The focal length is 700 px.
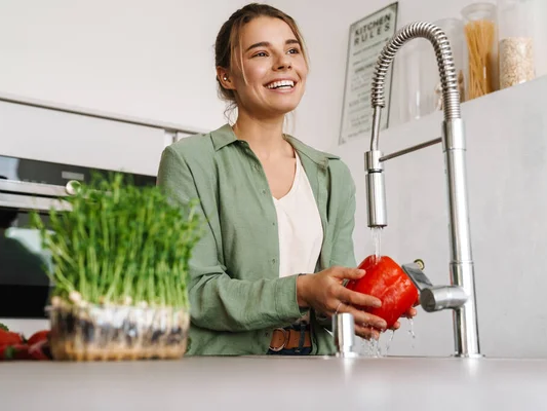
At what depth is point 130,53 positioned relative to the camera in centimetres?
309

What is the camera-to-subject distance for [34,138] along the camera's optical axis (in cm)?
262

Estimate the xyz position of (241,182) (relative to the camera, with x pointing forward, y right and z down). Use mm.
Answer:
(1376, -62, -45)

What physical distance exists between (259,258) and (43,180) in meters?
1.53

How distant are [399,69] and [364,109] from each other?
296 millimetres

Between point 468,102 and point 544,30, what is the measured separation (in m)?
0.34

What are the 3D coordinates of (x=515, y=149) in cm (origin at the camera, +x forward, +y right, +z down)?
(207, 71, -16)

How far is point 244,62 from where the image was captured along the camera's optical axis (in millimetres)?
1508

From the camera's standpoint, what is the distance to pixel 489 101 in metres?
2.18

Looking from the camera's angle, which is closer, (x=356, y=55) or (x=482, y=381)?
(x=482, y=381)

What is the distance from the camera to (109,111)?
9.61 ft

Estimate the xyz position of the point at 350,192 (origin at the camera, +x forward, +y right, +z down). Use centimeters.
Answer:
(154, 17, -3)

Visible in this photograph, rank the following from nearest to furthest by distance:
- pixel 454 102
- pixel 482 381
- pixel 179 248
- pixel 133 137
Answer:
pixel 482 381 → pixel 179 248 → pixel 454 102 → pixel 133 137

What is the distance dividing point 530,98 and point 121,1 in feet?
6.07

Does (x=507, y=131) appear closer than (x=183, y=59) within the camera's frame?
Yes

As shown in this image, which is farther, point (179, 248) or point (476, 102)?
point (476, 102)

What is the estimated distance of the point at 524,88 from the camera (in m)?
2.06

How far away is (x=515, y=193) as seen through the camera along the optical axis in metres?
2.06

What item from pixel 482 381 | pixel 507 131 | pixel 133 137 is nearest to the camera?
pixel 482 381

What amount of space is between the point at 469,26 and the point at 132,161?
1384 millimetres

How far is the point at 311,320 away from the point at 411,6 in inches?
76.2

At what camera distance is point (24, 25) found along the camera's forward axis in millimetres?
2811

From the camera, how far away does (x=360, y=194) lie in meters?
2.77
